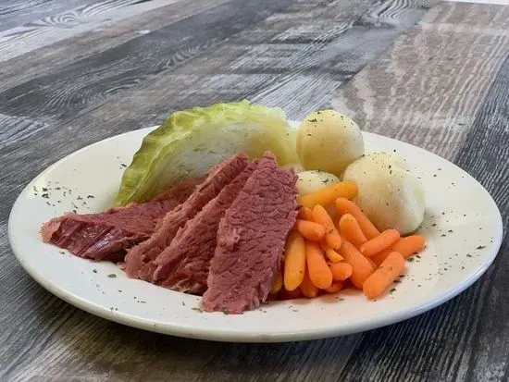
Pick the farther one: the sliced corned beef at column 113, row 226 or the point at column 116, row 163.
point at column 116, row 163
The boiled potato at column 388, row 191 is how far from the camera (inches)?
27.7
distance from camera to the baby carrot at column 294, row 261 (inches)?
25.7
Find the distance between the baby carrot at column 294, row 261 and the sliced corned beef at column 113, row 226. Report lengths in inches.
4.7
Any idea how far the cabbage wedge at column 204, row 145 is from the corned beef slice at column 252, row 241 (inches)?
5.4
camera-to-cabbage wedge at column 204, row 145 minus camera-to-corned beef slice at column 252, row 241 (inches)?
4.6
